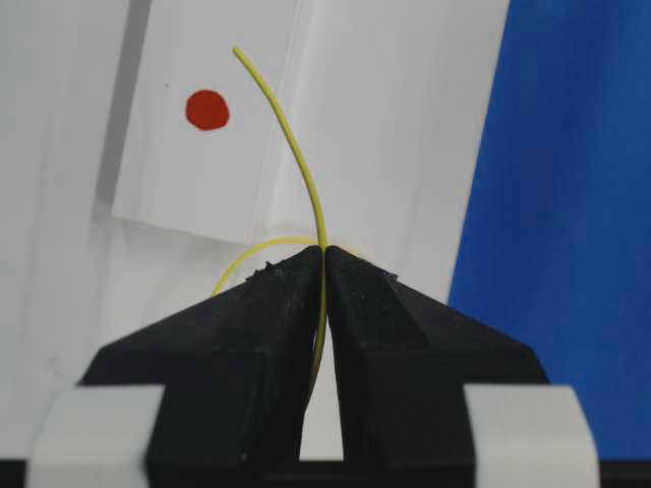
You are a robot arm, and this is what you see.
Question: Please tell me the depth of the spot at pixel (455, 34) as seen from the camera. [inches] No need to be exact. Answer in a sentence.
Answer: The distance between the lens and the spot at pixel (455, 34) is 11 in.

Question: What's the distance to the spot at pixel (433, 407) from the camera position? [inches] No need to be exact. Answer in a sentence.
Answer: From the viewpoint of this photo, the spot at pixel (433, 407) is 3 in away.

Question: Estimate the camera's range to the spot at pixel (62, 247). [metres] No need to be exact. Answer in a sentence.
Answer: From where the picture was taken, the spot at pixel (62, 247) is about 0.27 m away.

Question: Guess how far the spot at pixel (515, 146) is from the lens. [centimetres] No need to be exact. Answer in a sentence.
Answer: The z-distance from the camera to the spot at pixel (515, 146) is 29 cm.

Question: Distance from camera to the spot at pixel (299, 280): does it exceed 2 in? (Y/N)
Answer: Y

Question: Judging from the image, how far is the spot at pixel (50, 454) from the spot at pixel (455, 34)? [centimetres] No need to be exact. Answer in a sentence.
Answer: As the crow flies, the spot at pixel (50, 454) to the spot at pixel (455, 34) is 26 cm.

